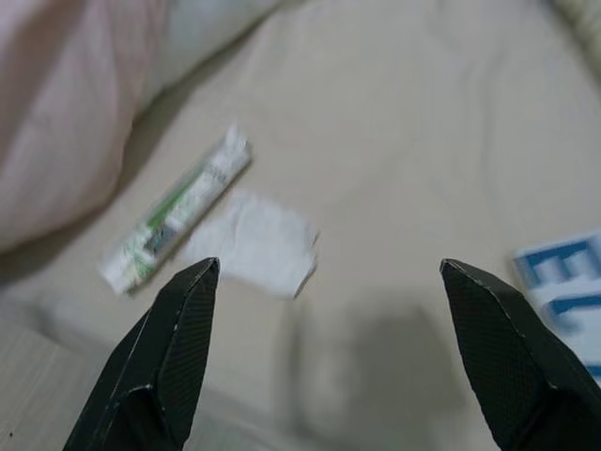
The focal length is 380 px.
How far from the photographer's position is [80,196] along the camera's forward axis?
28.2 cm

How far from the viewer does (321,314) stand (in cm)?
23.0

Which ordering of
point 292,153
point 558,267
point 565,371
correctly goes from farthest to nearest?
point 292,153 → point 558,267 → point 565,371

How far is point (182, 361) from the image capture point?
0.258 ft

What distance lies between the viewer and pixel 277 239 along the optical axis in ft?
0.848

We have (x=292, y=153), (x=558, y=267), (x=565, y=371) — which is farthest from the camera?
(x=292, y=153)

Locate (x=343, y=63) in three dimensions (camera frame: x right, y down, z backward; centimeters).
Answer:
(3.9, -14.6, -34.9)

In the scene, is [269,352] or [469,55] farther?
[469,55]

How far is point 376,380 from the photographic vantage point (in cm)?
20.8

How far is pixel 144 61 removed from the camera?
33.7cm

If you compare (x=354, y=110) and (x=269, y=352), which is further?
(x=354, y=110)

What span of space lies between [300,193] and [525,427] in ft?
0.717

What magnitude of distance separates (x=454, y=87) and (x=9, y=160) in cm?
34.2

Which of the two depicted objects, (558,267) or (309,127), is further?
(309,127)

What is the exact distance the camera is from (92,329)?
9.32 inches

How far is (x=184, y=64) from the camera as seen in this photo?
36.0cm

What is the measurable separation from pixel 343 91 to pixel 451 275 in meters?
0.257

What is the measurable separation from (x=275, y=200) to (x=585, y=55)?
0.902ft

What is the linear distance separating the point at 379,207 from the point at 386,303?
0.070m

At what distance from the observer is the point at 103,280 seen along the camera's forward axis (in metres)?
0.251

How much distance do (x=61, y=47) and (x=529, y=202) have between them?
34.2cm

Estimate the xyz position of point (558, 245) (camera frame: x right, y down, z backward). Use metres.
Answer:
(0.153, 0.015, -0.224)

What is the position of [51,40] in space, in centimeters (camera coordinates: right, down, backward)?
(-17.1, -12.3, -25.8)
